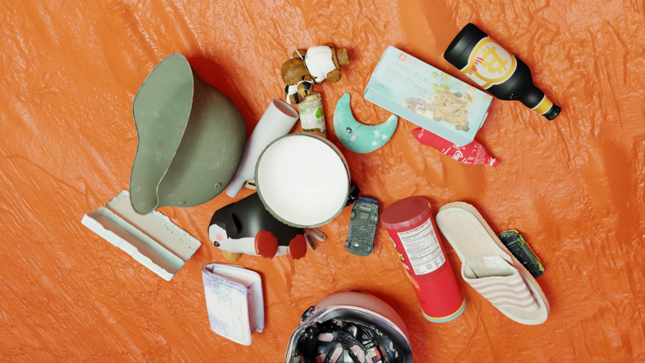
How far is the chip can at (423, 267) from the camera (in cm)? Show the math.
Edge pixels: (401, 199), (446, 321)
Physical span parallel to the image plane: about 22.8 cm
Apparent span = sqrt((446 - 401)^2 + (321 - 199)^2) = 130 px
Focal length: about 460 px
Distance from the camera = focal length * physical span / apparent span = 460 * 22.8 / 130 = 80.7 cm
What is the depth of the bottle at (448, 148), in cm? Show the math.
Edge pixels: (418, 140), (497, 159)
Physical span parallel to the image plane: about 12.9 cm
Apparent span = sqrt((497 - 418)^2 + (159 - 140)^2) = 81 px
Distance from the camera = focal length * physical span / apparent span = 460 * 12.9 / 81 = 73.3 cm
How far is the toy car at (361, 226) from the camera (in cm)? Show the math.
Edge pixels: (368, 197), (357, 255)
Physical span parallel to the image plane: about 10.6 cm
Apparent span = sqrt((368 - 357)^2 + (255 - 197)^2) = 59 px
Distance from the camera = focal length * physical span / apparent span = 460 * 10.6 / 59 = 82.6 cm
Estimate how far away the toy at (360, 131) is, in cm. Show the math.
Edge pixels: (334, 110), (391, 136)
Physical span parallel to the image plane: about 10.3 cm
Apparent span = sqrt((391 - 334)^2 + (136 - 110)^2) = 63 px
Distance from the camera = focal length * physical span / apparent span = 460 * 10.3 / 63 = 75.2 cm
